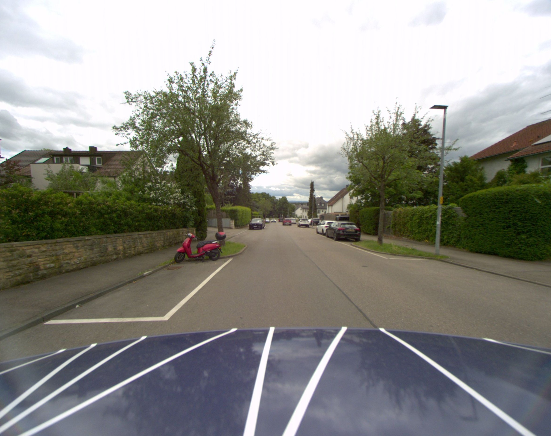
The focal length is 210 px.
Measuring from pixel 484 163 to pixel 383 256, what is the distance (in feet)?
60.8

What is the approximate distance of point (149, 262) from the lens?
807 cm

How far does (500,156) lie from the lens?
18.0 meters

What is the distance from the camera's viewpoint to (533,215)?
23.9 feet

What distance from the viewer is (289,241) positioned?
16845 mm

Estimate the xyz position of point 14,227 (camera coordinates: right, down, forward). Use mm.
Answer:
(-5924, 208, 4755)

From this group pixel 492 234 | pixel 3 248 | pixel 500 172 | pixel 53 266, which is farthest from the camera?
pixel 500 172

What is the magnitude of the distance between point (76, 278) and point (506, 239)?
14.2 metres

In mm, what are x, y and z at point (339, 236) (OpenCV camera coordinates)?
(4457, 1295, 14910)

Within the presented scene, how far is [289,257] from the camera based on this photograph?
9.85m

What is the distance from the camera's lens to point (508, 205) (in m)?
7.97

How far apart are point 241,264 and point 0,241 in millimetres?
6054

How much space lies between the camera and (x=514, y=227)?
25.6ft

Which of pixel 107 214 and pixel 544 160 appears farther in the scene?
pixel 544 160

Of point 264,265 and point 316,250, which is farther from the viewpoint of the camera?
point 316,250

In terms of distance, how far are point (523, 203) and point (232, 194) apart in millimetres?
63788

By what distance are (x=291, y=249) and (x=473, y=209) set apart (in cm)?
850

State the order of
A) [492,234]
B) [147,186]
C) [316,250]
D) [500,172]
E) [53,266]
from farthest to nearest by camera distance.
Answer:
[500,172]
[147,186]
[316,250]
[492,234]
[53,266]

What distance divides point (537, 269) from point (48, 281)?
46.9 feet

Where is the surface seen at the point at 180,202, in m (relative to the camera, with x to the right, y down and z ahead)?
(-6.69, -1.04, 14.91)

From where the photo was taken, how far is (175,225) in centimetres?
1242

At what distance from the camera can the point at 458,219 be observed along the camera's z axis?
11.1 metres

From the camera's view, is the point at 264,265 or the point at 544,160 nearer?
the point at 264,265
